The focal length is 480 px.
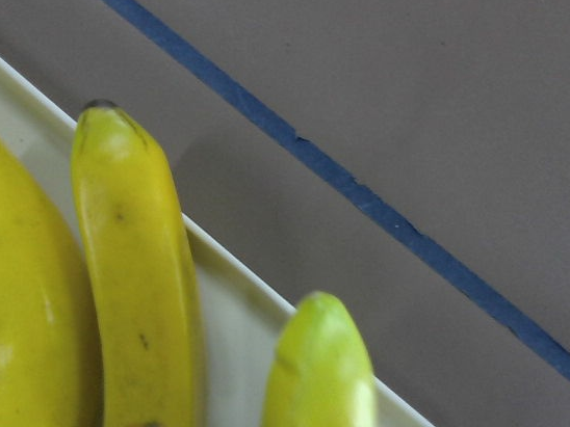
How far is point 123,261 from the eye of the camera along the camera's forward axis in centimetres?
14.9

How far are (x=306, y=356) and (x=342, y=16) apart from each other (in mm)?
154

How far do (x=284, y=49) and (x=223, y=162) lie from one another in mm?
59

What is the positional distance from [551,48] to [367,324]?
6.03 inches

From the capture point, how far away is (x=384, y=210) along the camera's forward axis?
205 mm

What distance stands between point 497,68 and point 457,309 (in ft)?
0.362

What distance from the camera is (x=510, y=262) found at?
204 millimetres

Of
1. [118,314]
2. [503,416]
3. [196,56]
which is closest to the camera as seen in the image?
[118,314]

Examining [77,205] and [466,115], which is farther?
[466,115]

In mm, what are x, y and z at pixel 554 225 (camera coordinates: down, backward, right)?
(5, -208, 115)

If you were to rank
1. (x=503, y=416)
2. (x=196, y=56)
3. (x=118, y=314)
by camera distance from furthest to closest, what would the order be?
(x=196, y=56)
(x=503, y=416)
(x=118, y=314)

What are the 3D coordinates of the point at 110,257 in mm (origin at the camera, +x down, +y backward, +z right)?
(14, -149, -54)

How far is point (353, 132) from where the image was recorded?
0.691 feet

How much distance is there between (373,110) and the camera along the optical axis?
21.3 centimetres

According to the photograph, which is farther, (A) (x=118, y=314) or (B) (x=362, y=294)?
(B) (x=362, y=294)

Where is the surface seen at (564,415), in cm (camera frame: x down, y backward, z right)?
(8.1, -19.3, 11.1)

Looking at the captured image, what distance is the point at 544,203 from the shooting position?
20.9cm

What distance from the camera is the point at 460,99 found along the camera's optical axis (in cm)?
21.6

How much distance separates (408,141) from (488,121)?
38 mm

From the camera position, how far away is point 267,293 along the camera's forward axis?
18.9 centimetres

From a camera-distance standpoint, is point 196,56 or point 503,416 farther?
point 196,56

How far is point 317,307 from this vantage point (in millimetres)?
156
